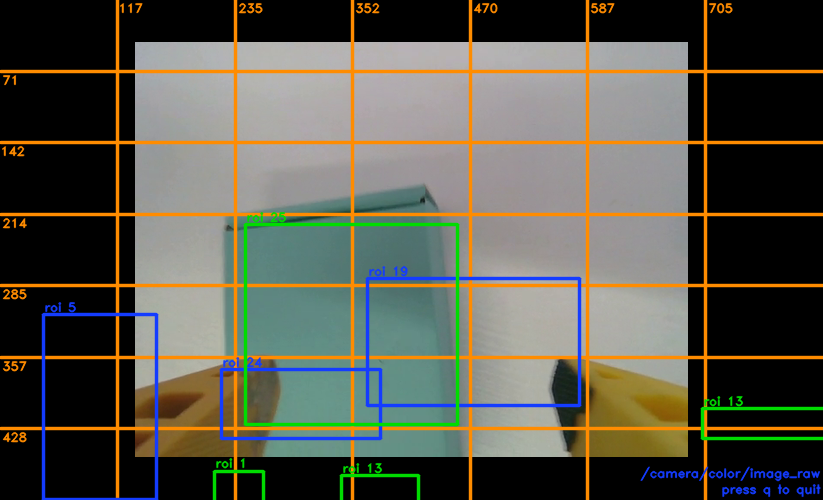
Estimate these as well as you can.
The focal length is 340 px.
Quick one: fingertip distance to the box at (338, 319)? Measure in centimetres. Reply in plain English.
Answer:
Distance from the fingertips to the box at (338, 319): 6.5 cm.
